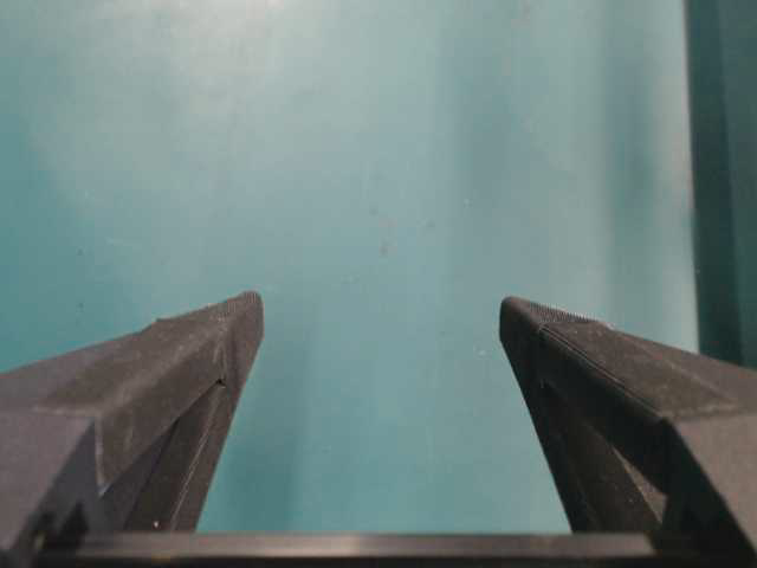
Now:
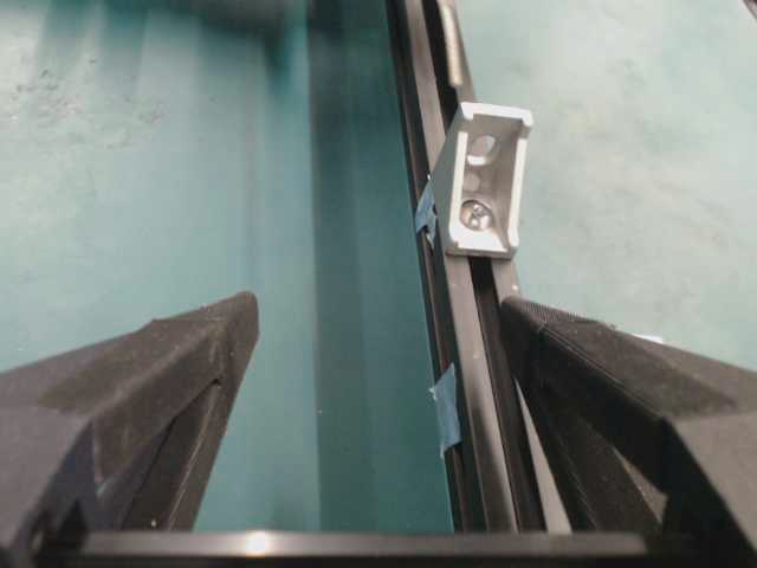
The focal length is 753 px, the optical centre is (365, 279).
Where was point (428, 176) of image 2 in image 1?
out of view
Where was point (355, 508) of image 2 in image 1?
[725, 351]
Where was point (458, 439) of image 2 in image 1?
out of view
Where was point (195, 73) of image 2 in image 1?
out of view
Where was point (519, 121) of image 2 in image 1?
out of view
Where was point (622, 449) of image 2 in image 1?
on the gripper
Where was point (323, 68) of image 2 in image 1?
out of view
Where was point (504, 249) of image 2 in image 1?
out of view
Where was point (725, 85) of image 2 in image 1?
out of view
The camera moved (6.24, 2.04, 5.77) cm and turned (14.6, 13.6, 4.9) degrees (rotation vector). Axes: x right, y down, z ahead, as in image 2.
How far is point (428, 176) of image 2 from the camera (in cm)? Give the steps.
Match in image 1: out of view, so can't triangulate
Depth by eye ≈ 21.4 cm
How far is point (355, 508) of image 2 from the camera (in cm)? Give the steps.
Match in image 1: (725, 351)
Lens distortion: small
With the camera's turn undone = (725, 351) rotated by (-14.6, -13.6, -4.9) degrees = (549, 517)
Disparity in x = 549 - 355 = 194 px
Pixels from centre = 549 - 365 = 184 px
Depth = (focal length · move right - pixels from centre · move ahead) / disparity = (753 · 6.24 - 184 · 5.77) / 194 = (4698.72 - 1061.68) / 194 = 3637.04 / 194 = 18.7 cm
